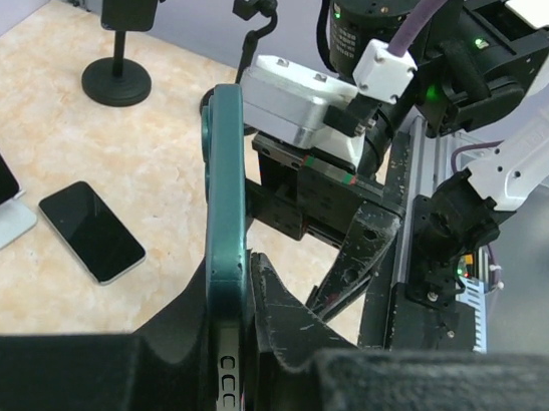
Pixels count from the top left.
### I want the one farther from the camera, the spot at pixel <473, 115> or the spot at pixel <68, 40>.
spot at pixel <68, 40>

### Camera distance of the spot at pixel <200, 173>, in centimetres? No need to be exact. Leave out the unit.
64

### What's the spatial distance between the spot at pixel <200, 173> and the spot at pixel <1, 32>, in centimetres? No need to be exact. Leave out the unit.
45

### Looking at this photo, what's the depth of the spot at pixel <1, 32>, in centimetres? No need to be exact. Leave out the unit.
71

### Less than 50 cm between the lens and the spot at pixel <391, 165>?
No

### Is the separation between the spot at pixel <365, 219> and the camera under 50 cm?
Yes

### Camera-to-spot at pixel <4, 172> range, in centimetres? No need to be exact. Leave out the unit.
47

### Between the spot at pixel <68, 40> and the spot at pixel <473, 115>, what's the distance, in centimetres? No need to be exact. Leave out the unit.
71

